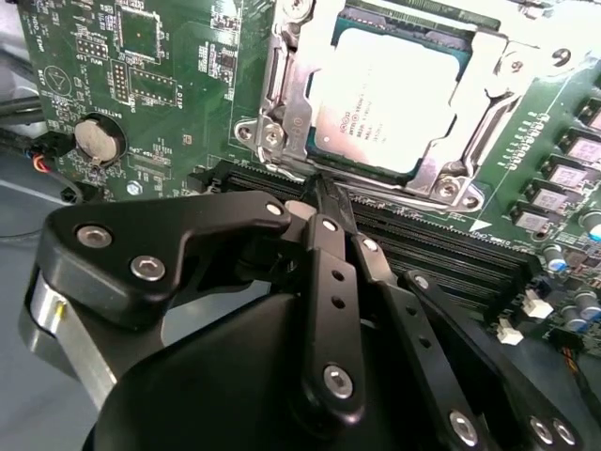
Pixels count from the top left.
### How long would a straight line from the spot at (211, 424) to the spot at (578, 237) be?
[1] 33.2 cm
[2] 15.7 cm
2

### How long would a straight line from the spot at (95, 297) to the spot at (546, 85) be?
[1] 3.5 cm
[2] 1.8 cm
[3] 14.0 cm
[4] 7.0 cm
3

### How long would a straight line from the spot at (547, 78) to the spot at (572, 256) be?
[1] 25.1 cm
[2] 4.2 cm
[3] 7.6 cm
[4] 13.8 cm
3

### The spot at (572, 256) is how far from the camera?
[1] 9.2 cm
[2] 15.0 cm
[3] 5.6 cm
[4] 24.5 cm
2

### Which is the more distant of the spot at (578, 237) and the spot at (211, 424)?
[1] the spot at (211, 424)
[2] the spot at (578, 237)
2

